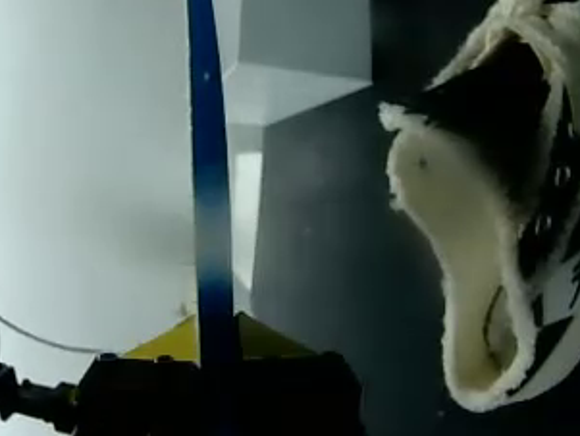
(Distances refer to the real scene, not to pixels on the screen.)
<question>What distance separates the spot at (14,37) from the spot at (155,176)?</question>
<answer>about 0.854 m</answer>
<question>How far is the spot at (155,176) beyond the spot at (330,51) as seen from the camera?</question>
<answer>about 1.134 m</answer>
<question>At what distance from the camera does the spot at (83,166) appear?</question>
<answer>about 1.420 m</answer>
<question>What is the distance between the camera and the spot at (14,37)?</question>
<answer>about 1.259 m</answer>
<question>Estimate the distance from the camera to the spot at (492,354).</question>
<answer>about 0.217 m</answer>
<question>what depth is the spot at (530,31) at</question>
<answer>about 0.116 m</answer>
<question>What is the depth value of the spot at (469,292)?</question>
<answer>about 0.206 m</answer>
